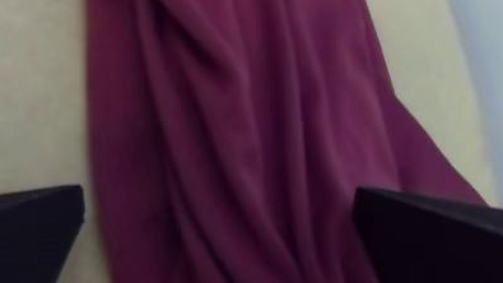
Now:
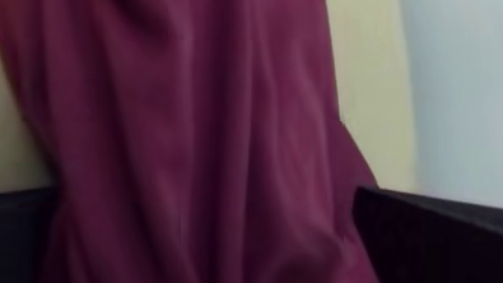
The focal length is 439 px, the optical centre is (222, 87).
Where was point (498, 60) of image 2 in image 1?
out of view
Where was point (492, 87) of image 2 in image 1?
out of view
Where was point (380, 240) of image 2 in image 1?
on the gripper
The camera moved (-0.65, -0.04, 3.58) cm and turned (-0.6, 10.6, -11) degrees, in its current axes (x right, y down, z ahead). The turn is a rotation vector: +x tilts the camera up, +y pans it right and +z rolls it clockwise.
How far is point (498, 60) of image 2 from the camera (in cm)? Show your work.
Same point in image 1: out of view, so can't triangulate
Depth by eye ≈ 31.9 cm
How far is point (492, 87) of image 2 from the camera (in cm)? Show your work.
Same point in image 1: out of view, so can't triangulate
Depth by eye ≈ 32.5 cm
